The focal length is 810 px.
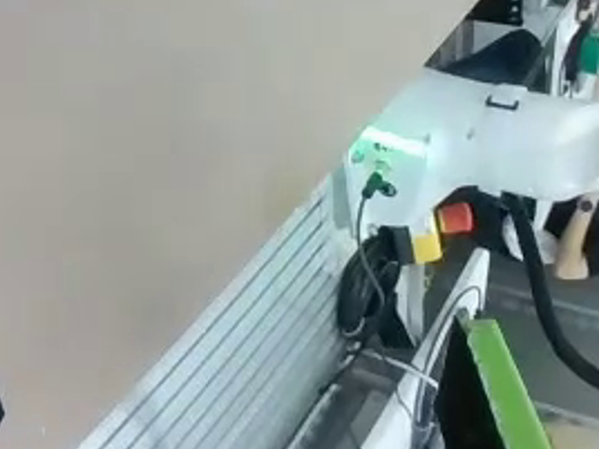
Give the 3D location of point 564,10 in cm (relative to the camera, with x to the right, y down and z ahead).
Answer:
(63.6, -49.0, 180.5)

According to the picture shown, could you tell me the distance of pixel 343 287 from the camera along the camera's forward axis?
979 millimetres

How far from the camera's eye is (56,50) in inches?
10.36

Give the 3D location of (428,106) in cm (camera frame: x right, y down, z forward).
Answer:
(13.5, -12.1, 83.3)

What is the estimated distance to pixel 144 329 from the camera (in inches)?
14.25

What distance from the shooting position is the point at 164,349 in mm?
382

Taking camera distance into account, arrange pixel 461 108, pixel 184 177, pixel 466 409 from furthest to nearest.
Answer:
pixel 461 108 → pixel 184 177 → pixel 466 409

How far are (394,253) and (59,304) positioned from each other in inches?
29.82

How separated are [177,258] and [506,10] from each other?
1.68 meters

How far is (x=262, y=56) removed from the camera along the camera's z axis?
39.2 centimetres

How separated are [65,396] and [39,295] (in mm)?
55

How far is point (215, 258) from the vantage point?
1.330ft

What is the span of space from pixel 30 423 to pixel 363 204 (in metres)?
0.60

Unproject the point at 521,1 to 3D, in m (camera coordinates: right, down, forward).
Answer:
(0.528, -0.507, 1.798)

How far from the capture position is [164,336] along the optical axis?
37.9cm

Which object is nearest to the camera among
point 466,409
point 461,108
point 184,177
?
point 466,409

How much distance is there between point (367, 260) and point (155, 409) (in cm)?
38.8

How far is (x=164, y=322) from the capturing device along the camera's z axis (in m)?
0.38

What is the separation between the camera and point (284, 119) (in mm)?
433

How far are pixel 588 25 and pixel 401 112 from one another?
4.232ft

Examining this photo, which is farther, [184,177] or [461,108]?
[461,108]
